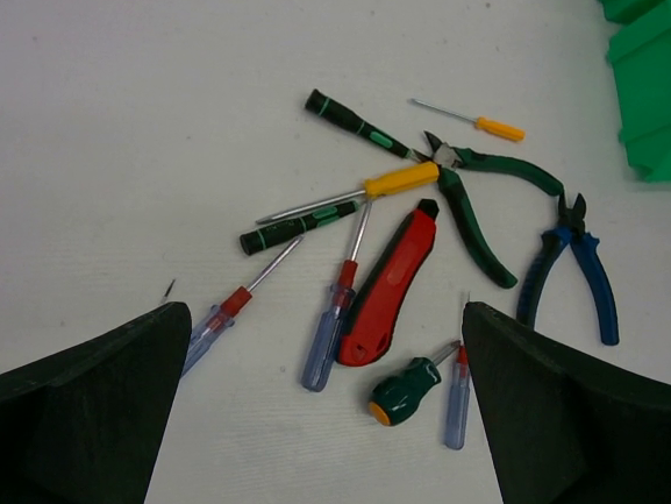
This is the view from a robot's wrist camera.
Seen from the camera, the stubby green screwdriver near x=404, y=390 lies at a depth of 33.9 cm.
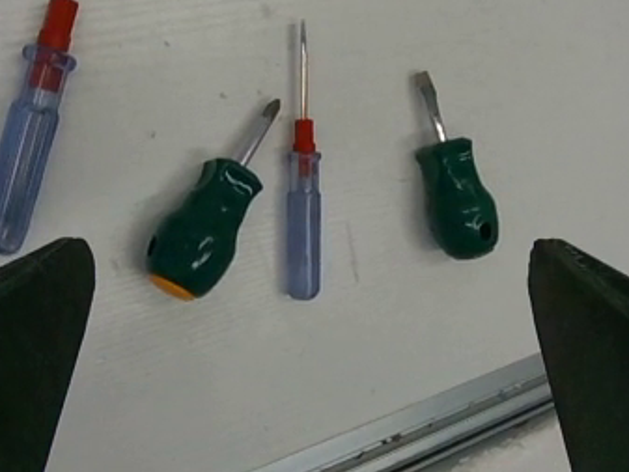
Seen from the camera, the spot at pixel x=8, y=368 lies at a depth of 11.5 cm.
